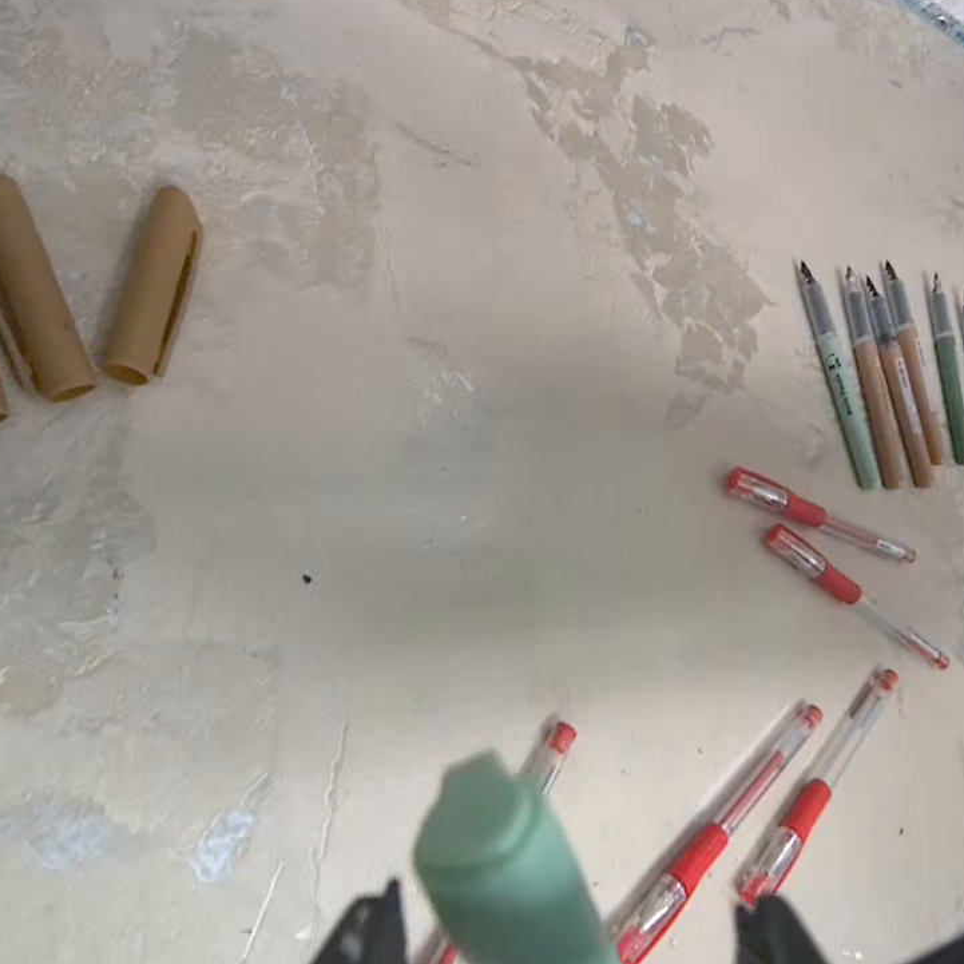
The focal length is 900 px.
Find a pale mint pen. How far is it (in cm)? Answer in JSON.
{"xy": [821, 320], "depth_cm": 50.1}
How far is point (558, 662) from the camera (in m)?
0.330
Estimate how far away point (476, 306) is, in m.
0.349
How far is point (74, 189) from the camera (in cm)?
26.4
